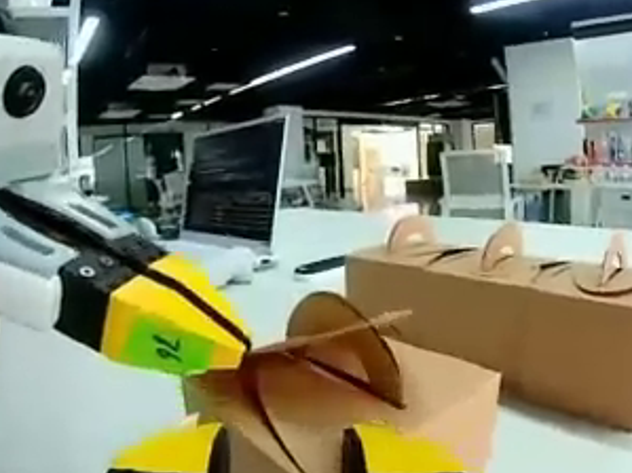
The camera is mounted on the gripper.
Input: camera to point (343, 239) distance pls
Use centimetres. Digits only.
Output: 96.7
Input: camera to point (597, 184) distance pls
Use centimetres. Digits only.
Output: 265.4
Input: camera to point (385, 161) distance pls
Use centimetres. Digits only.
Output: 535.1
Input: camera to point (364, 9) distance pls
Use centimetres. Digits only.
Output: 399.9
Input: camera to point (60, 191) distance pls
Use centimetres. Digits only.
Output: 18.4
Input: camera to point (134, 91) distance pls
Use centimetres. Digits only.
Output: 512.8
